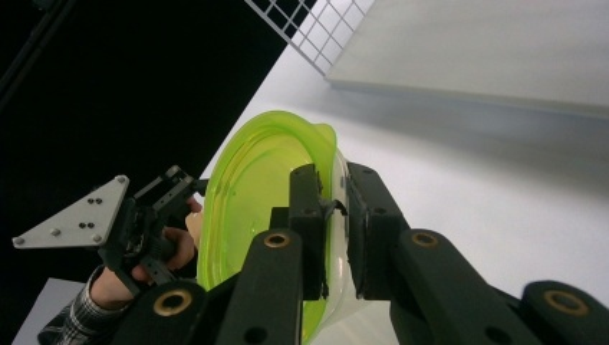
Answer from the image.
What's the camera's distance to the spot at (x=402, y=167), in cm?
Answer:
25.4
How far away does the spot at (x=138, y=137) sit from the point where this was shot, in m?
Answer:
1.090
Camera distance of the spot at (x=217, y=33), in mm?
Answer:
1088
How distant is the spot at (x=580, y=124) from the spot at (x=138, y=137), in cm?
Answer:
117.7
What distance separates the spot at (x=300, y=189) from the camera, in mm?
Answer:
93
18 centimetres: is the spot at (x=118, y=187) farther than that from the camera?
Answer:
yes
